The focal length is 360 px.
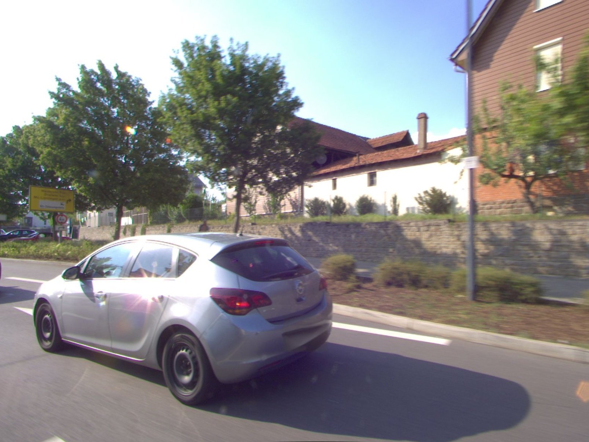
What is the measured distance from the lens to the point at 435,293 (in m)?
7.16

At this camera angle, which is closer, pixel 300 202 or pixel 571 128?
pixel 571 128

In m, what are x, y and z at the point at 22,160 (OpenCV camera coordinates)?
(-15.60, -3.31, 21.91)

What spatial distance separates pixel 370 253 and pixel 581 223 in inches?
296

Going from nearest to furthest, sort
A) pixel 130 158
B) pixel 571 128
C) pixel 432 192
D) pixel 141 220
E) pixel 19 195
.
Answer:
pixel 571 128 → pixel 432 192 → pixel 130 158 → pixel 19 195 → pixel 141 220

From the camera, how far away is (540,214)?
39.3 feet

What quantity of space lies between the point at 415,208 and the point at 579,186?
22.5 feet

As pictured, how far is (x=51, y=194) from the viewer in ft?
74.2

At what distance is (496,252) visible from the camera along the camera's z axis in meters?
11.4

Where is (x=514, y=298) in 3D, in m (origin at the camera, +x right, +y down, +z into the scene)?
(3.83, 1.30, 6.02)

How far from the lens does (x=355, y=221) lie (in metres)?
16.6

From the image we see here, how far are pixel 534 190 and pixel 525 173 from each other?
2.31 m

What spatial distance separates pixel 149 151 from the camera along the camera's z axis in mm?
17424

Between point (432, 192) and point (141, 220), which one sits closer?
point (432, 192)

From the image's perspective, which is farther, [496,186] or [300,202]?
[300,202]

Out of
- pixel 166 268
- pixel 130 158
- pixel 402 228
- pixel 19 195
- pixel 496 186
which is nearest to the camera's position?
pixel 166 268

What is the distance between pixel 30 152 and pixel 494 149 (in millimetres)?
25285

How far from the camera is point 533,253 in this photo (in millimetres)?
10558

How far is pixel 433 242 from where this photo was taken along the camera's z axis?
1312 centimetres

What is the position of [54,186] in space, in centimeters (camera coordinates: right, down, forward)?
(-1534, -211, 2429)

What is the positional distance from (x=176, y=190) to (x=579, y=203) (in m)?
18.5

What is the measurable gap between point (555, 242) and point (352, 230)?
7.90 m

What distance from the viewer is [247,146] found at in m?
9.76
